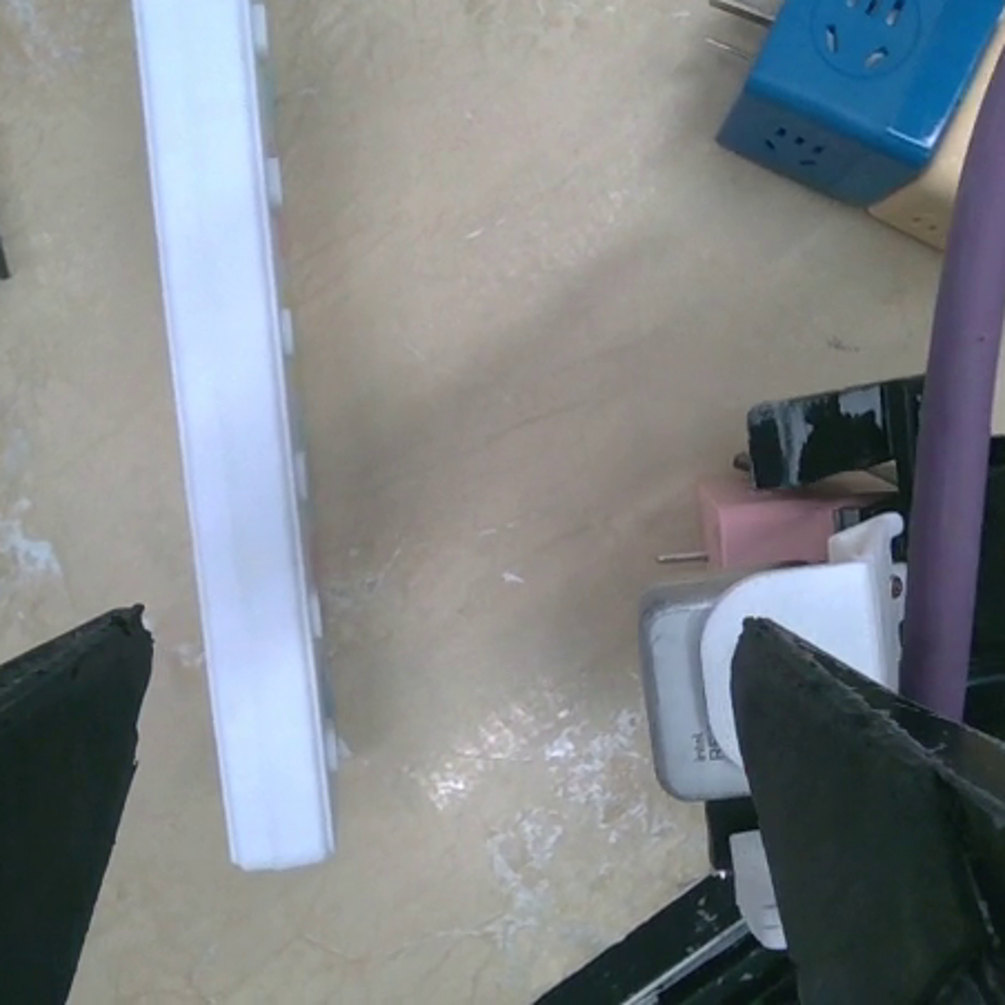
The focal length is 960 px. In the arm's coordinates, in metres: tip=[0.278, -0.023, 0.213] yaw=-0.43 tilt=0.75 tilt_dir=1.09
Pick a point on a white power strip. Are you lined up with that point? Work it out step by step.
White power strip: at (252, 661)
Spot straight below the gripper: (437, 493)
Error right in the picture ≈ -0.052 m
Error up in the picture ≈ -0.039 m
Picture right, in the arm's axes = (cos(yaw), sin(yaw)) = (cos(-0.43), sin(-0.43)) = (0.909, -0.417)
Picture up, in the arm's axes = (-sin(yaw), cos(yaw)) = (0.417, 0.909)
Move = error right × picture right + error up × picture up = -0.052 × (0.909, -0.417) + (-0.039) × (0.417, 0.909) = (-0.064, -0.014) m
New position = tip + move = (0.278, -0.023) + (-0.064, -0.014) = (0.214, -0.037) m
Length of the move = √((-0.064)² + (-0.014)²) = 0.066 m
Lined up (within 0.02 m)? 0.066 ≥ 0.02, so no
